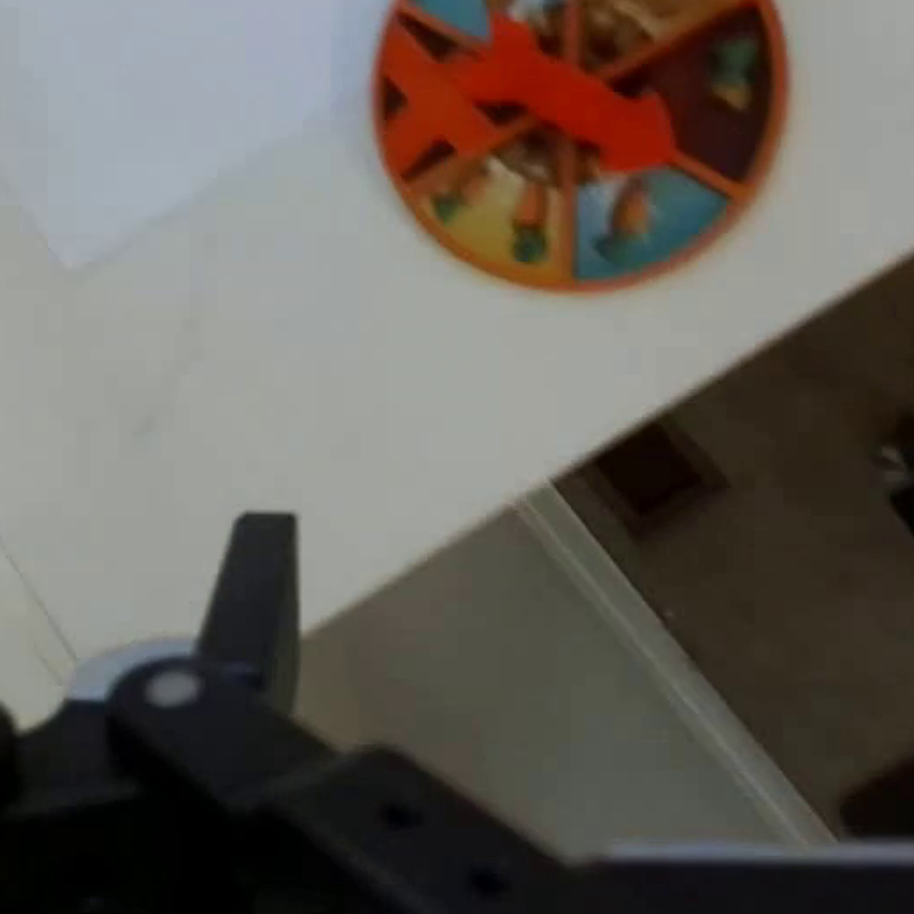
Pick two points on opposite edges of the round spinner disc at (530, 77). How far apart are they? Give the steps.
Real size ≈ 9.6 cm
Edge pixels: (385, 26), (770, 162)
Size in the image = √((770 - 385)² + (162 - 26)²) = 408 px
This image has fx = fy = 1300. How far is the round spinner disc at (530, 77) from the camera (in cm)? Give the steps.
Distance from the camera = focal length × real size / size in the image = 1300 × 9.6 / 408 = 30.6 cm
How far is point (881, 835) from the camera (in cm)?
155.3
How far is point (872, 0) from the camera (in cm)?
28.7
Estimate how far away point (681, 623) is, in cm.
150.8
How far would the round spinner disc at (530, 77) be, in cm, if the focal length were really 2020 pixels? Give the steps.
Distance from the camera = focal length × real size / size in the image = 2020 × 9.6 / 408 = 47.5 cm
